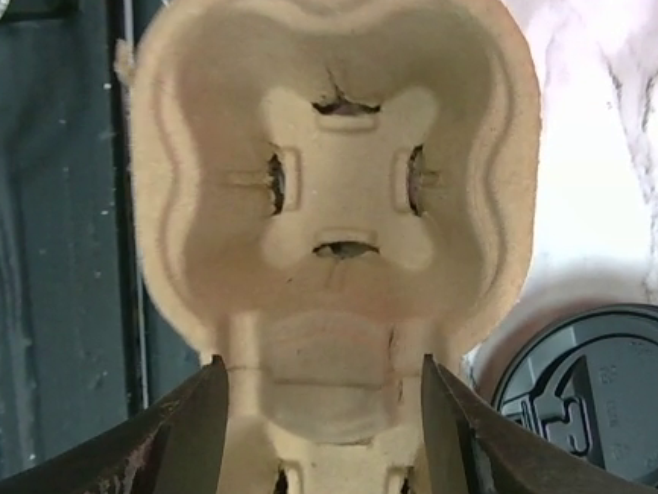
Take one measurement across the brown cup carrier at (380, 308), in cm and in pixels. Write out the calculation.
Actual size ≈ 9.3 cm
Opposite edges: (160, 308), (508, 308)
Apparent size = 508 - 160 = 348 px
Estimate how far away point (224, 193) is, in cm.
17.6
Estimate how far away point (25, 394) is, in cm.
25.1
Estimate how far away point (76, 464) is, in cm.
8.7
